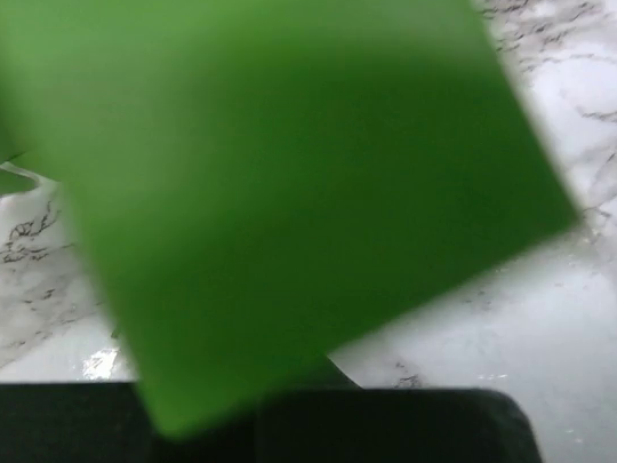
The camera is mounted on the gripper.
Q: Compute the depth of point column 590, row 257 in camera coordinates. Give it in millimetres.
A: 157 mm
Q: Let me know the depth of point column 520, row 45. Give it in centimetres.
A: 18.5 cm
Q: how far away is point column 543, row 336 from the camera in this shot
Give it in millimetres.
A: 150 mm
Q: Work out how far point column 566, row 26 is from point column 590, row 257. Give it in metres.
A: 0.096 m
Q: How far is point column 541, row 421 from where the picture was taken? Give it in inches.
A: 5.6 in
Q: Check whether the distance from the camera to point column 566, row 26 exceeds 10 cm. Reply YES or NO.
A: YES
